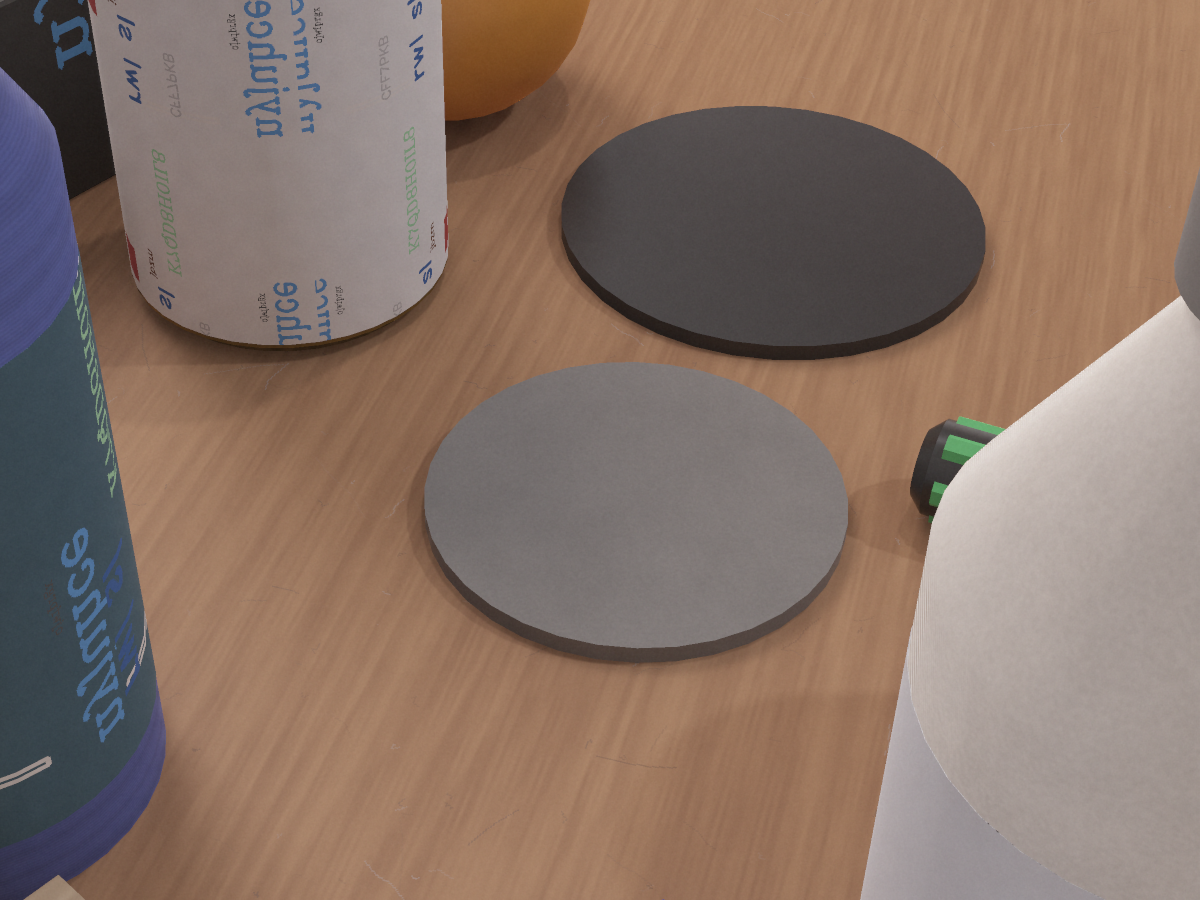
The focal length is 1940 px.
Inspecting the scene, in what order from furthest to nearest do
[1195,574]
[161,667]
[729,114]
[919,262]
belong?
1. [729,114]
2. [919,262]
3. [161,667]
4. [1195,574]

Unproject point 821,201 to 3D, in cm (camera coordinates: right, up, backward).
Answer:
(5.5, 6.2, -48.0)

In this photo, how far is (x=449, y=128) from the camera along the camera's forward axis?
509 mm

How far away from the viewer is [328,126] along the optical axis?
39.7 cm

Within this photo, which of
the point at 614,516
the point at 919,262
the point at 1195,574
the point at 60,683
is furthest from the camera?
the point at 919,262

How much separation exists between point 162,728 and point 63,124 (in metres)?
0.183

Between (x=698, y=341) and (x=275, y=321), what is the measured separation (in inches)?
3.73

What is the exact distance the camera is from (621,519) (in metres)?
0.391

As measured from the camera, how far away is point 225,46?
381 mm

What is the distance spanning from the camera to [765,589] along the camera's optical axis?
0.377 meters

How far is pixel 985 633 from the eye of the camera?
202mm

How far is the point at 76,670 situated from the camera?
0.303 m

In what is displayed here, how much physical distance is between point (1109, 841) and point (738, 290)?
0.266 metres

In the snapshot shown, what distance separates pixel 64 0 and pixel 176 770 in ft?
0.653

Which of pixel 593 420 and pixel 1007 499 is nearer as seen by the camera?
pixel 1007 499

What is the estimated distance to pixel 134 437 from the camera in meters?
0.412

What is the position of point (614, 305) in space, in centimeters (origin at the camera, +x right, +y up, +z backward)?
(0.3, 3.4, -45.0)

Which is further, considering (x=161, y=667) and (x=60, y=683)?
(x=161, y=667)

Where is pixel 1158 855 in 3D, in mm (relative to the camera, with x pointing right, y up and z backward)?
(56, -41, -195)

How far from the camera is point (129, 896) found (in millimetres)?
324

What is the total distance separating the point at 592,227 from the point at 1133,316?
0.425 feet

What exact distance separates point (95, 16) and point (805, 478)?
6.86 inches
